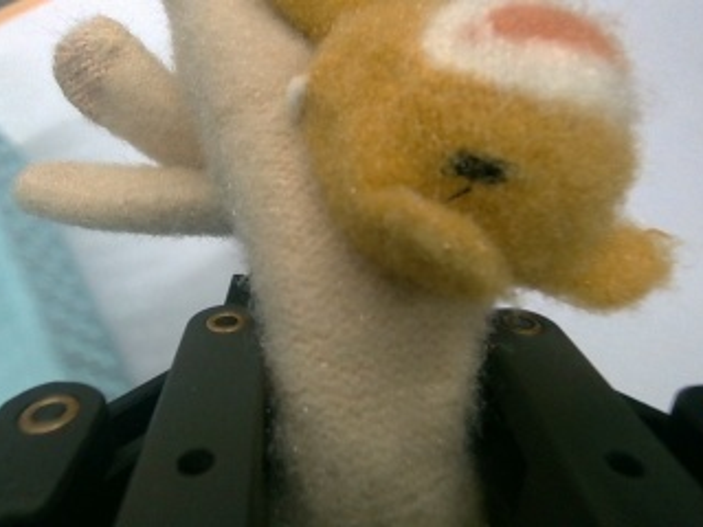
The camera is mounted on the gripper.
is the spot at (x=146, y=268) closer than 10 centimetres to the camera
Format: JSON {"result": false}
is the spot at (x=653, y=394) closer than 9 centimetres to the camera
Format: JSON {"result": false}
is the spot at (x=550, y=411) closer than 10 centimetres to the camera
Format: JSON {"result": true}
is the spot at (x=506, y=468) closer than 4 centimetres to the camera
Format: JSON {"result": false}
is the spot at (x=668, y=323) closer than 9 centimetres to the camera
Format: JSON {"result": false}
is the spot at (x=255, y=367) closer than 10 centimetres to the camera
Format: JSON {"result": true}
